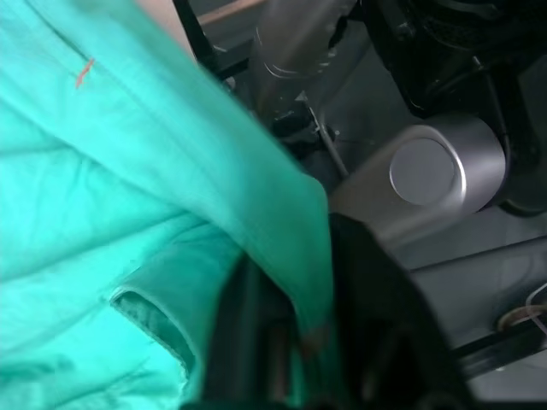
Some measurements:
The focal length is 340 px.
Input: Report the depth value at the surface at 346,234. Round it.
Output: 0.07 m
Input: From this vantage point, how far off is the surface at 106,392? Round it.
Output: 0.13 m
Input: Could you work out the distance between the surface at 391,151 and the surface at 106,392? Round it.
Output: 0.27 m
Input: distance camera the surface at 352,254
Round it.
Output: 0.06 m
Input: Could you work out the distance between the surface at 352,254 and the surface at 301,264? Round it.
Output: 0.01 m
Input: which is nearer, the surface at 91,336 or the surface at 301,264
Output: the surface at 301,264
